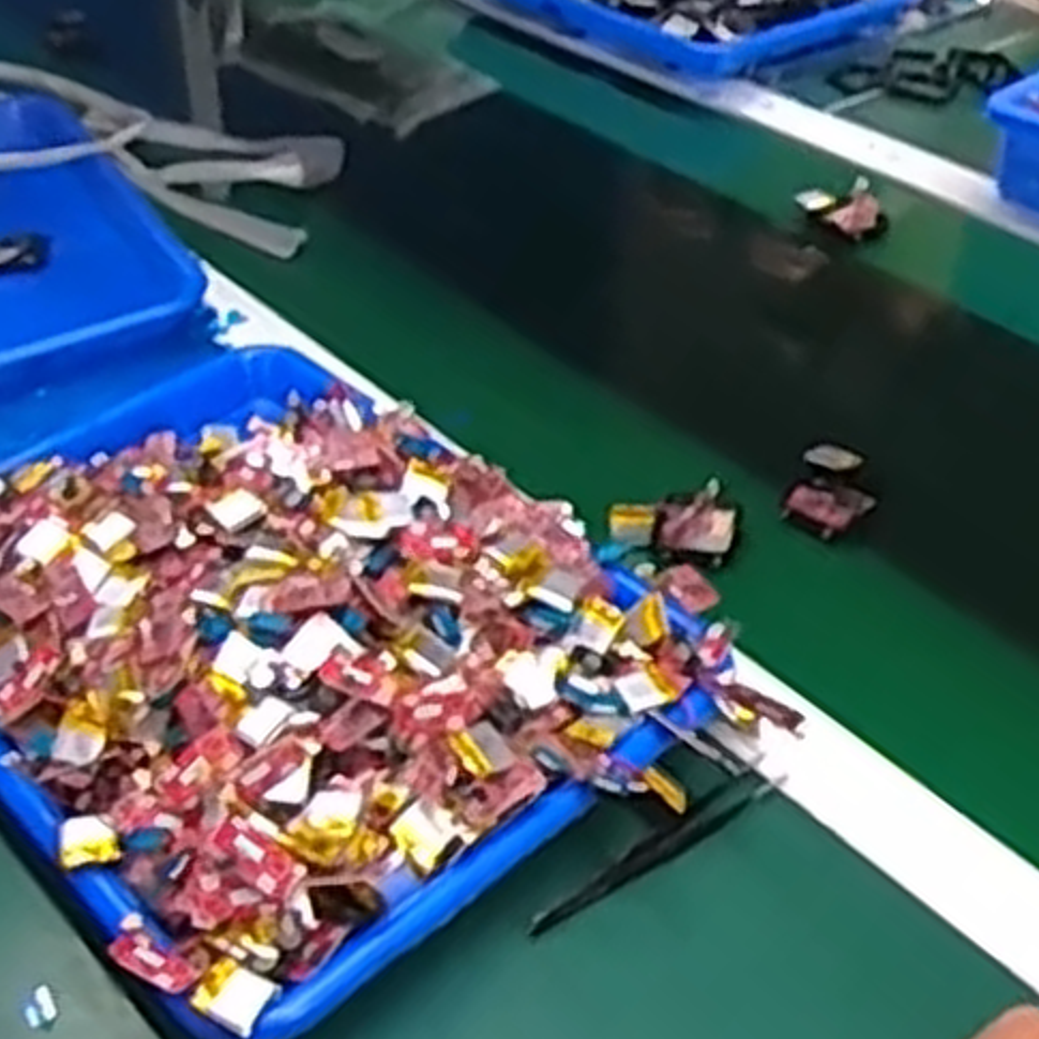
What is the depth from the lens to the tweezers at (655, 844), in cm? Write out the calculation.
Edges: (534, 939), (763, 774)
True span parallel to the image plane ≈ 10.3 cm
Apparent span = √((763 − 534)² + (939 − 774)²) = 282 px
Focal length ≈ 1470 px
Distance from the camera = focal length × true span ÷ apparent span = 1470 × 10.3 ÷ 282 = 53.7 cm
